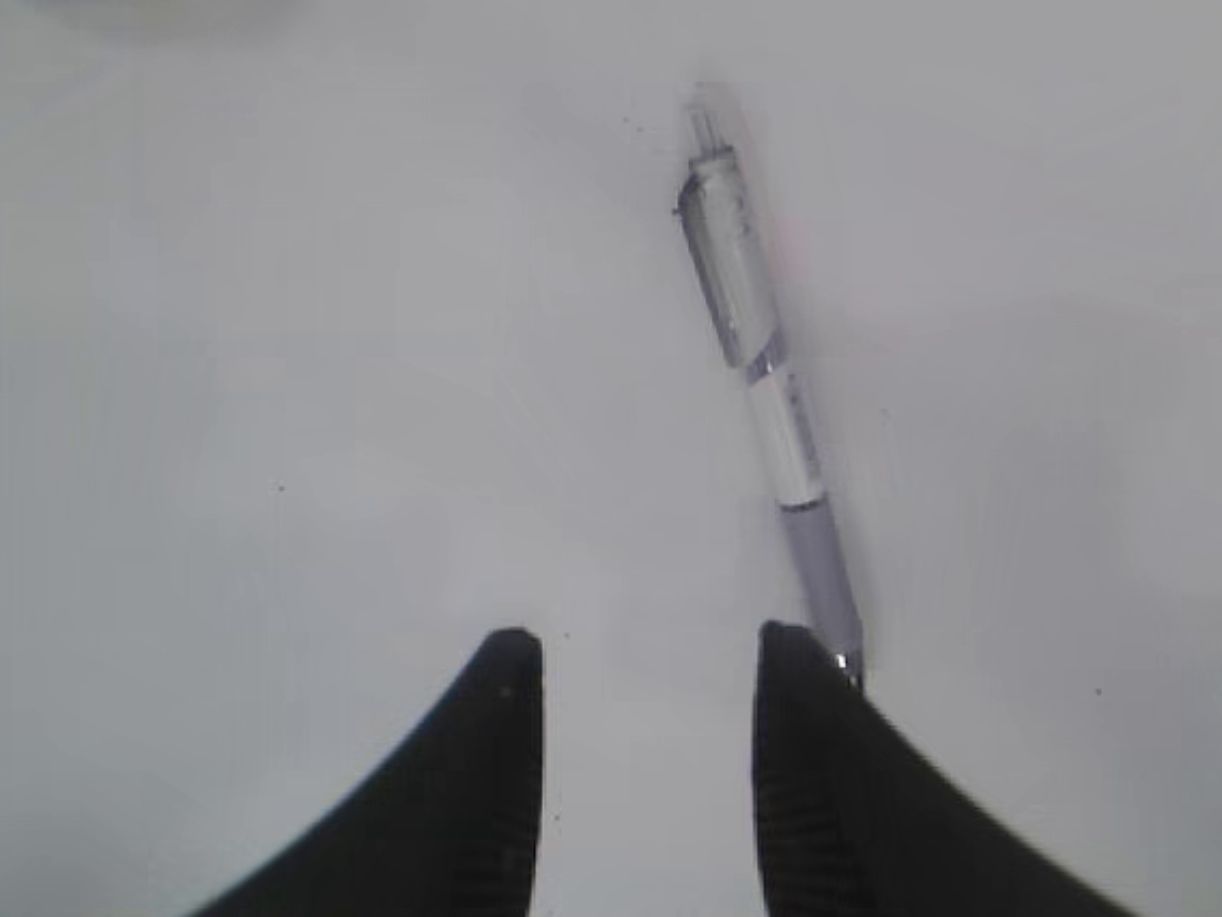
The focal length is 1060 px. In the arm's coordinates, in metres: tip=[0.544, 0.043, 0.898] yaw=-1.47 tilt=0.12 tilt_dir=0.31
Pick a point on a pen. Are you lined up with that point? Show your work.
Pen: pixel (771, 386)
Spot straight below the gripper: (657, 415)
Error right in the picture ~ 0.026 m
Error up in the picture ~ 0.009 m
Picture right, in the arm's axes = (cos(yaw), sin(yaw)) = (cos(-1.47), sin(-1.47)) = (0.101, -0.995)
Picture up, in the arm's axes = (-sin(yaw), cos(yaw)) = (0.995, 0.101)
Move = error right * picture right + error up * picture up = 0.026 * (0.101, -0.995) + 0.009 * (0.995, 0.101) = (0.012, -0.025) m
Goal = tip + move = (0.544, 0.043) + (0.012, -0.025) = (0.556, 0.018) m
Distance to move = sqrt(0.012**2 + (-0.025)**2) = 0.028 m
Lined up (within 0.02 m)? 0.028 >= 0.02, so no
